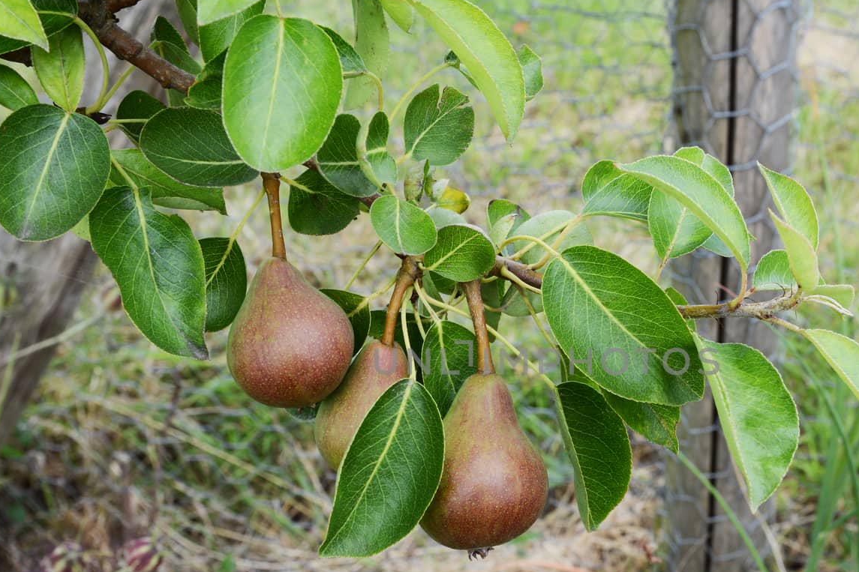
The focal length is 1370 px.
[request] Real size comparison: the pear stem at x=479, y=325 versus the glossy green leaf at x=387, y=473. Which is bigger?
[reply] glossy green leaf
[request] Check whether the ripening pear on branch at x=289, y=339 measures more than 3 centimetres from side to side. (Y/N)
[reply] Y
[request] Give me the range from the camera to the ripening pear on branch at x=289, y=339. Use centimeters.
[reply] 57.3
